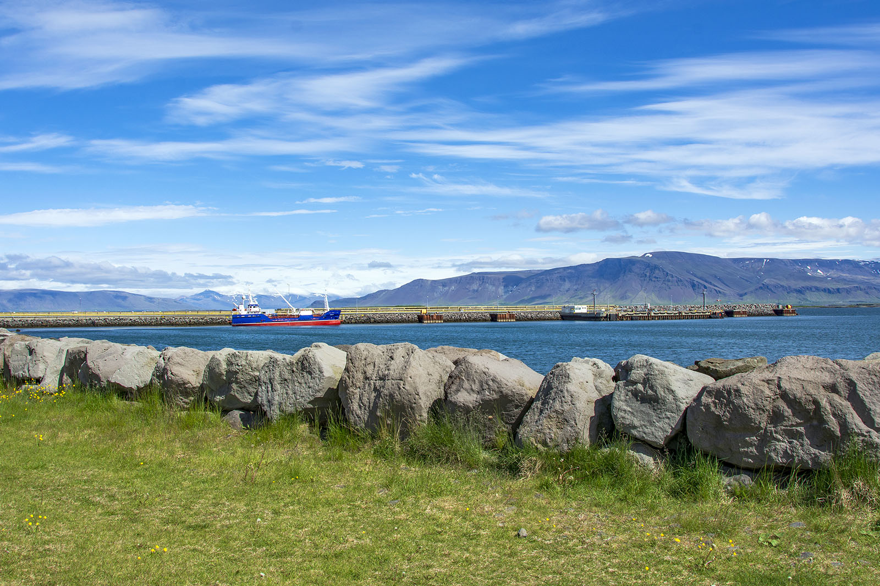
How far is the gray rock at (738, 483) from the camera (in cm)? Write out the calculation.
Endpoints: (723, 484), (753, 480)
Physical size ≈ 33.5 cm
Size in pixels = √((753 - 723)² + (484 - 480)²) = 30 px
Focal length ≈ 640 px
Distance = focal length · physical size / size in pixels = 640 · 33.5 / 30 = 714.7 cm
